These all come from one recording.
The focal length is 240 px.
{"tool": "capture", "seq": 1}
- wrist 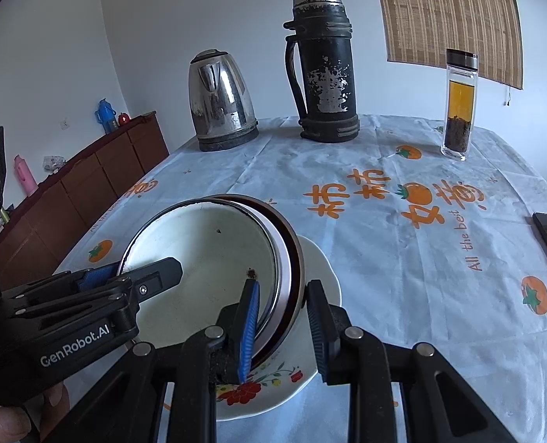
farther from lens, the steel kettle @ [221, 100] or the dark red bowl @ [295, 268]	the steel kettle
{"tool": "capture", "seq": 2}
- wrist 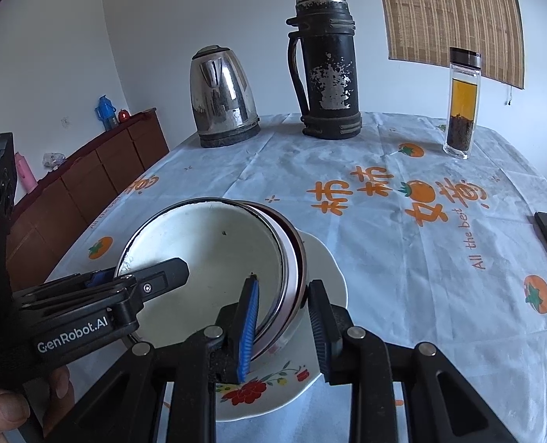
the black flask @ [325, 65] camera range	372 mm
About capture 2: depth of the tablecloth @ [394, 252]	225 mm
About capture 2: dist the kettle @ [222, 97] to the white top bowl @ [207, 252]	441 mm
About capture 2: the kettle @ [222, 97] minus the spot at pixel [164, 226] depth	328 mm
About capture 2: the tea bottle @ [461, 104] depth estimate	299 mm
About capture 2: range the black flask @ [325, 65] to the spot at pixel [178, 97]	2004 mm
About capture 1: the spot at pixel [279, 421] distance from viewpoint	126 mm
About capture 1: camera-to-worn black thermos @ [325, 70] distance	377 mm
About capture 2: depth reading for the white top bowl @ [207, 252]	175 mm
